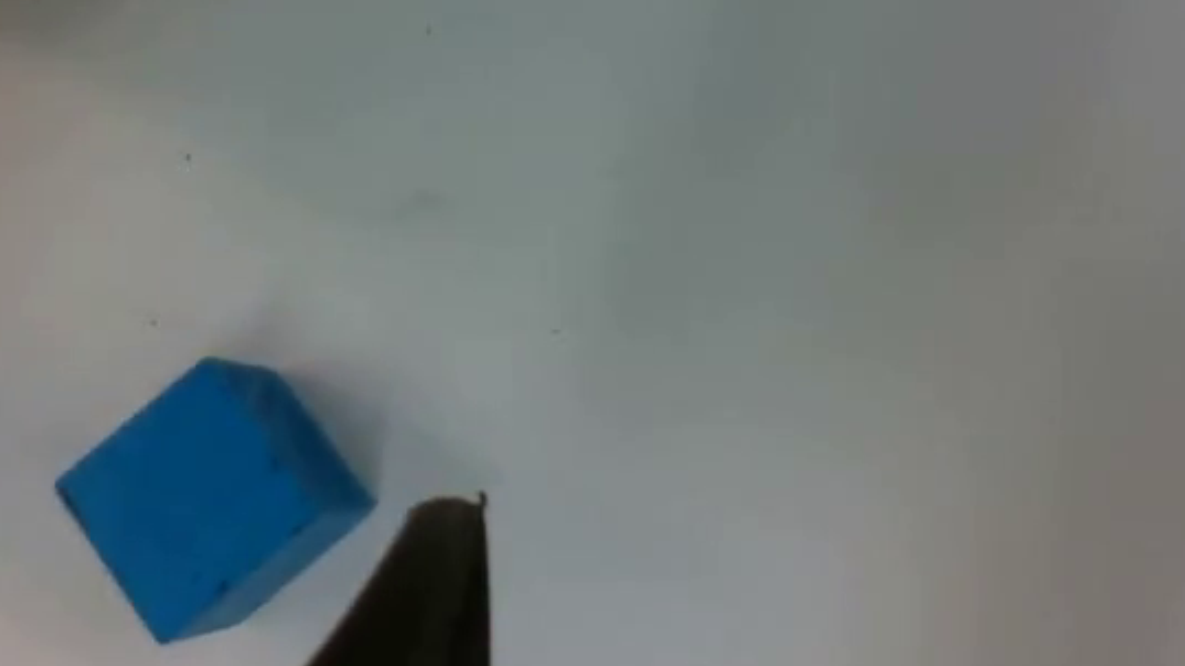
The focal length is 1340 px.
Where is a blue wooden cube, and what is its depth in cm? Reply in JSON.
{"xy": [218, 491], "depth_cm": 32.4}
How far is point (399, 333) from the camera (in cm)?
37.5
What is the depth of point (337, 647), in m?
0.09
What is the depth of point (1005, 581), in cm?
33.8
